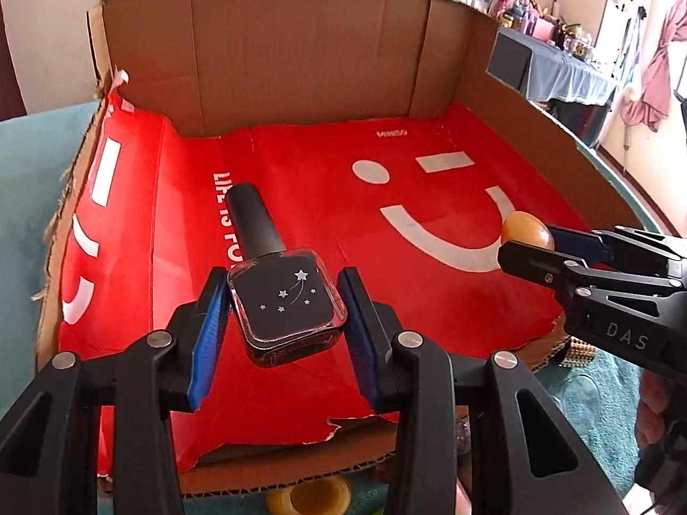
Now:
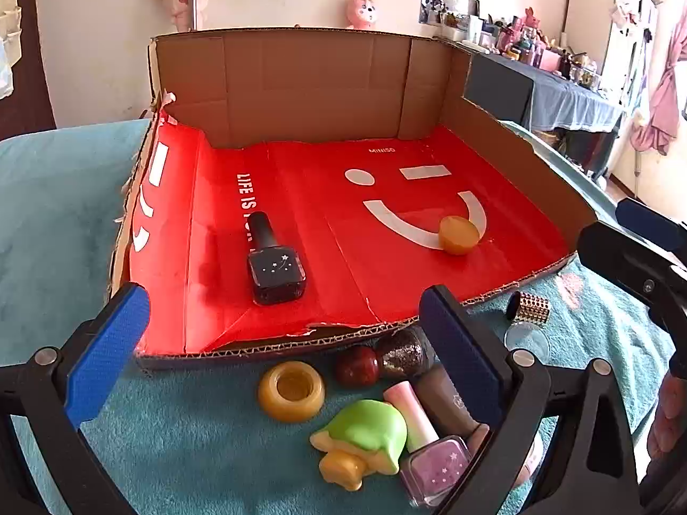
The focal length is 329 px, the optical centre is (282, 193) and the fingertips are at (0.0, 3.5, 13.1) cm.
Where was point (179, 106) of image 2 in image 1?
[135, 85]
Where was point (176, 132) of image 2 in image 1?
[132, 121]
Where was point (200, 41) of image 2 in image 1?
[161, 0]
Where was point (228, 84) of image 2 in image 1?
[198, 54]
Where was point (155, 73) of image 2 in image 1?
[100, 47]
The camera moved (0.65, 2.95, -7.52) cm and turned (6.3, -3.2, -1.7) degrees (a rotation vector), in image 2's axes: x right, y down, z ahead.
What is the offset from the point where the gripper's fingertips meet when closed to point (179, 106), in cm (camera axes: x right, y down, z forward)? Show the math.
Same point in image 1: (135, 85)
Lens distortion: too large to triangulate
Depth by eye: about 32.9 cm
Right of the camera: about -11.0 cm
Down from the camera: about -9.2 cm
From the fingertips = (right, down, depth) - fingertips = (-11.0, -9.2, 32.9) - (0.0, 3.5, 13.1) = (-11.0, -12.7, 19.8) cm
Between the fingers? no
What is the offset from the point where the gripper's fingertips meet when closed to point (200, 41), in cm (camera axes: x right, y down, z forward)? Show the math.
Same point in image 1: (161, 0)
Lens distortion: too large to triangulate
Depth by eye: about 29.5 cm
Right of the camera: about -8.1 cm
Down from the camera: about -15.1 cm
From the fingertips = (right, down, depth) - fingertips = (-8.1, -15.1, 29.5) - (0.0, 3.5, 13.1) = (-8.1, -18.6, 16.4) cm
Between the fingers? no
